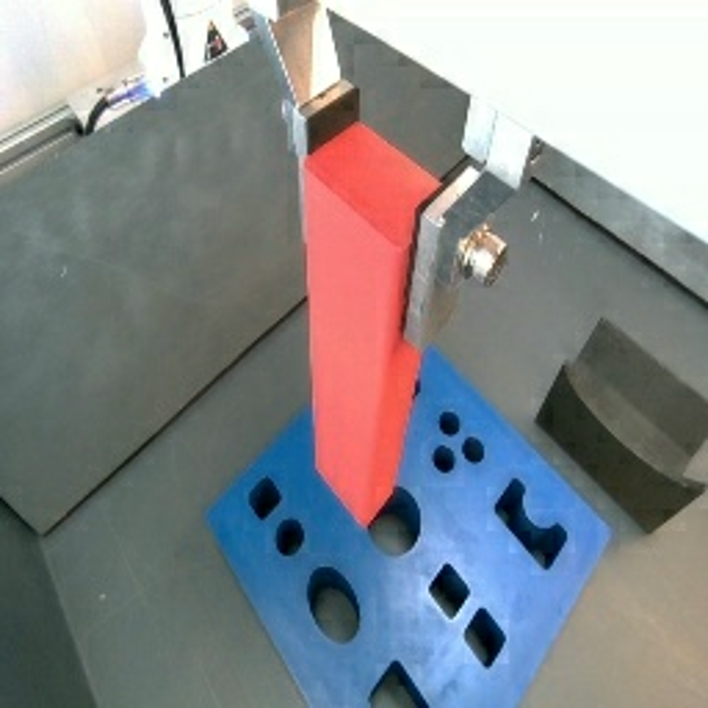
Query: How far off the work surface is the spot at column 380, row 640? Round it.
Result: around 5 centimeters
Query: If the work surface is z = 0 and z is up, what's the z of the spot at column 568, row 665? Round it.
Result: around 0 centimeters
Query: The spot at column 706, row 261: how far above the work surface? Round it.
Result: around 2 centimeters
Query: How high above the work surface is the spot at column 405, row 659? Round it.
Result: around 5 centimeters
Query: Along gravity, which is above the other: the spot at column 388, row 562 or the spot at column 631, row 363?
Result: the spot at column 388, row 562
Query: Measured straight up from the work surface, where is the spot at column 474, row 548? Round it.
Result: around 5 centimeters
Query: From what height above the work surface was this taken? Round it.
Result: around 38 centimeters
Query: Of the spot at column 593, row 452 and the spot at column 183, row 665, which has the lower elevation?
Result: the spot at column 183, row 665
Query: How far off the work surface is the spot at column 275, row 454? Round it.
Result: around 5 centimeters
